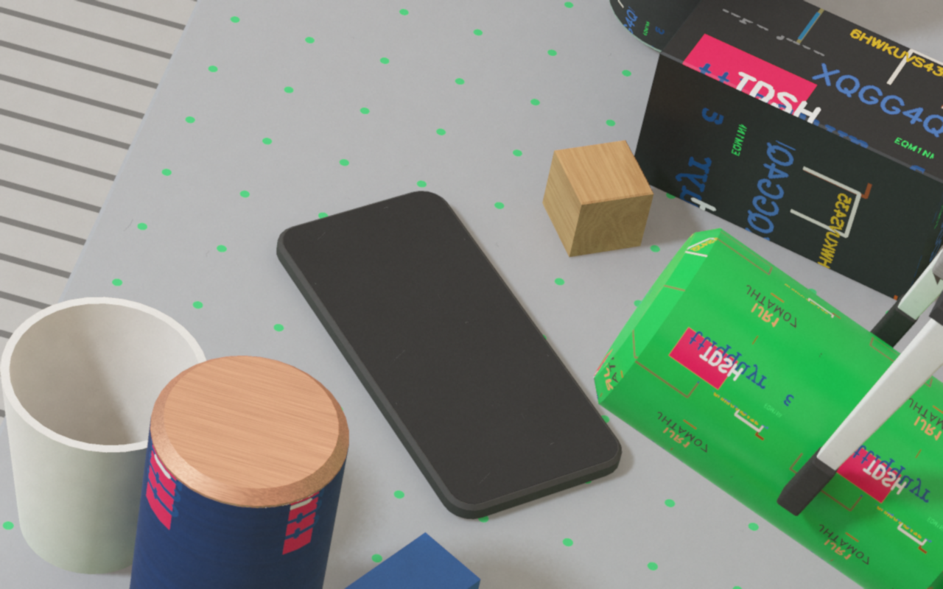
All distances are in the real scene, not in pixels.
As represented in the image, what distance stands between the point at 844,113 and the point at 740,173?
53mm

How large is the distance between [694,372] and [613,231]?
0.30 metres

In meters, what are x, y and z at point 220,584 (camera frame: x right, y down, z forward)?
(-0.083, 0.097, 1.201)

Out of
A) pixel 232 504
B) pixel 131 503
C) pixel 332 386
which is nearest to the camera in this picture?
pixel 232 504

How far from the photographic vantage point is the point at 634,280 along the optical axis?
1.44 m

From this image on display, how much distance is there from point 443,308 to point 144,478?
0.736 feet

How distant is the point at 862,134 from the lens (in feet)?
4.63

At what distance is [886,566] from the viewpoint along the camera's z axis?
3.780ft

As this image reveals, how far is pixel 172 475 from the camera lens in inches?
46.33

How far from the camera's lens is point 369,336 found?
4.533 ft

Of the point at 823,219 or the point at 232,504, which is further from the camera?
the point at 823,219

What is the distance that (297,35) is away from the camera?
1.50 m

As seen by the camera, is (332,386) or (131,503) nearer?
(131,503)

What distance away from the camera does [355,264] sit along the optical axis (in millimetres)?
1407

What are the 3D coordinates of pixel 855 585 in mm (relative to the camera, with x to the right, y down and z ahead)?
(143, 108, 1342)

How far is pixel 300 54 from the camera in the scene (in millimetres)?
1498

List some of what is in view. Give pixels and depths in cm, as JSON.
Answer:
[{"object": "cup", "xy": [89, 399], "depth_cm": 130.2}, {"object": "cube", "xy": [597, 198], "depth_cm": 142.0}]

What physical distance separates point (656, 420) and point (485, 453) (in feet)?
0.66
